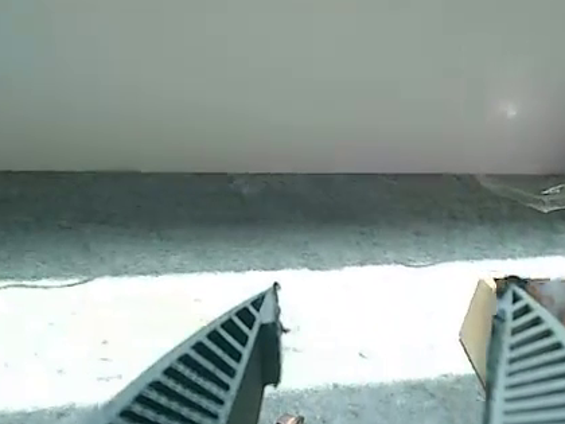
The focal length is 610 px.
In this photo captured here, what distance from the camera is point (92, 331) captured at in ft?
1.132

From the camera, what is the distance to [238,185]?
504 mm

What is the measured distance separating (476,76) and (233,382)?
48.9 cm

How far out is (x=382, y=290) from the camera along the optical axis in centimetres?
41.4

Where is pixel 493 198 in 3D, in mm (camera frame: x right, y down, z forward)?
(195, -12, 553)

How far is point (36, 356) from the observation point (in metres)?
0.325

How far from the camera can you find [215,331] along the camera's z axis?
0.377 feet

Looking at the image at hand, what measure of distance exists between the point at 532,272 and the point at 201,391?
412 millimetres

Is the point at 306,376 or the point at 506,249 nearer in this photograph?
the point at 306,376

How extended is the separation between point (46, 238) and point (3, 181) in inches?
3.23

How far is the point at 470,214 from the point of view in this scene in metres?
0.520

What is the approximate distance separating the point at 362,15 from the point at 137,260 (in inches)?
10.06

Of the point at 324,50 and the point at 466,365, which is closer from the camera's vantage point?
the point at 466,365

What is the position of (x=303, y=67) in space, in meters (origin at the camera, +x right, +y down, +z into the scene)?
(0.017, -0.116, 0.487)

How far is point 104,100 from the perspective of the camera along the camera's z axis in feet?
1.514

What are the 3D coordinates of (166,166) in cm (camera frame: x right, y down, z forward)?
(-9.5, -3.7, 50.2)

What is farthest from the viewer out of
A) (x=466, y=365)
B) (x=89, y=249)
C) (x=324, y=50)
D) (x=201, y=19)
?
(x=324, y=50)

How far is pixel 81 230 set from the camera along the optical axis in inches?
16.62

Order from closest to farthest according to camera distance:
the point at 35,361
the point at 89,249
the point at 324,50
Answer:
the point at 35,361
the point at 89,249
the point at 324,50

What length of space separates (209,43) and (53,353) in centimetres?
24.8

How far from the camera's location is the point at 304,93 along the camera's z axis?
49.9 centimetres

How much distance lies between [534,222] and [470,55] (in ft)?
0.514

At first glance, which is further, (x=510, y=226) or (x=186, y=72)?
(x=510, y=226)
